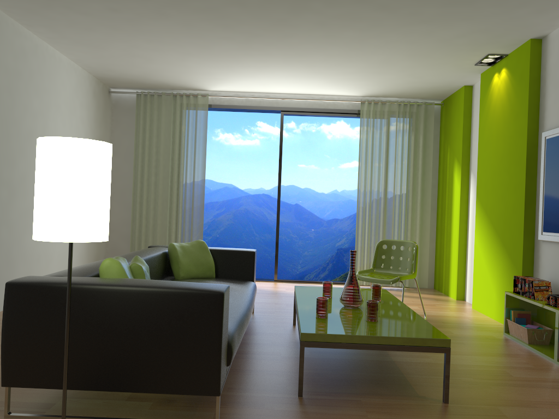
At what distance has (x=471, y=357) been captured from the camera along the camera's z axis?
11.5ft

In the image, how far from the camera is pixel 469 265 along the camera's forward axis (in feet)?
19.1

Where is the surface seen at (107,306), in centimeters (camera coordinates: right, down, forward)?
(-78, 44, 219)

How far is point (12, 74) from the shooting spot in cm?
438

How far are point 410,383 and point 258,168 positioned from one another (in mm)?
10437

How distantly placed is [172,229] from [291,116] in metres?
7.16

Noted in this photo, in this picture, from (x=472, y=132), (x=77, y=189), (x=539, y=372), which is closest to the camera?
(x=77, y=189)

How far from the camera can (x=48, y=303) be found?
220 cm

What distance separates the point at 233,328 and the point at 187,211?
13.9 ft

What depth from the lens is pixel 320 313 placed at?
9.83 ft

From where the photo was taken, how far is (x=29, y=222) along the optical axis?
4786 mm

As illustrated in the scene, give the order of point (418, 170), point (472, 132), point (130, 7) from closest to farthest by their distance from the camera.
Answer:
point (130, 7)
point (472, 132)
point (418, 170)

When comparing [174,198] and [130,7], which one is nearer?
[130,7]

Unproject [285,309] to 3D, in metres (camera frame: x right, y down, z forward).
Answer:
(0.06, 1.02, 4.97)

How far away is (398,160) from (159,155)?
3316mm

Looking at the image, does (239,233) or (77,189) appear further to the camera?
(239,233)

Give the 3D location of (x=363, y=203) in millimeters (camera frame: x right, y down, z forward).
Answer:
(1158, -79, 6689)

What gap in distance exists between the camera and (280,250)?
513 inches

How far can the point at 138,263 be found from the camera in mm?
3137

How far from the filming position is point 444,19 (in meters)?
3.99

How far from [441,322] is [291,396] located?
2516mm

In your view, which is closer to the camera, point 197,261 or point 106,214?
point 106,214

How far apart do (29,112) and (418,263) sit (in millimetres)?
5062
